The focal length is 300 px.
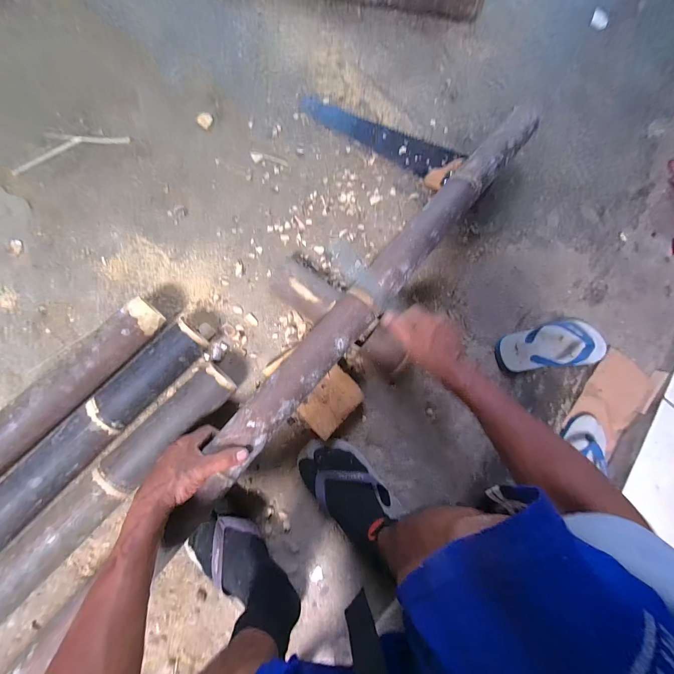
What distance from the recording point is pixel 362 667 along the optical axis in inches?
12.02

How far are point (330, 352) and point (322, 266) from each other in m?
0.217

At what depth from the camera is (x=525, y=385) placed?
65.4cm

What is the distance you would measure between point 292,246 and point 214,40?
468 millimetres

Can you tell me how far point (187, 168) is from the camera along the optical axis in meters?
0.600

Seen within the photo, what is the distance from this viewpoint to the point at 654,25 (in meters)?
0.833

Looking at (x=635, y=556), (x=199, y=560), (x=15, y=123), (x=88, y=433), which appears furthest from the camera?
(x=15, y=123)

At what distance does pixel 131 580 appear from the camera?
317mm

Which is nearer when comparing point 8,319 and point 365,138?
point 8,319

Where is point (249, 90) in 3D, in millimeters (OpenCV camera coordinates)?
(-185, -522, 637)

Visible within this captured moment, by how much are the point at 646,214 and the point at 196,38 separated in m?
1.113

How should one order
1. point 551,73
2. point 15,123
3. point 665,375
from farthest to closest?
point 551,73
point 665,375
point 15,123

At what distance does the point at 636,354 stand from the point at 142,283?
1063 millimetres

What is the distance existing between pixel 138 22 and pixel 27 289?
57.3 centimetres

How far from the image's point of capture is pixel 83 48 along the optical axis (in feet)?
1.905

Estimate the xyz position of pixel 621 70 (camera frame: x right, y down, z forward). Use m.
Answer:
(0.747, -0.699, 0.791)

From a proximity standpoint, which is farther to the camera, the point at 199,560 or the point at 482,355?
the point at 482,355

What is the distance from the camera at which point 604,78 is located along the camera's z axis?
30.77 inches

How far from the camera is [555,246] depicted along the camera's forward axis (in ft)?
2.351

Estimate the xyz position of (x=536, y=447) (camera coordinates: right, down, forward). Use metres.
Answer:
(0.232, 0.129, 0.351)

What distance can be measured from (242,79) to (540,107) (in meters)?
0.712

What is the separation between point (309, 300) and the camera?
0.552 m

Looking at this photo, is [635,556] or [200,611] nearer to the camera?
[635,556]
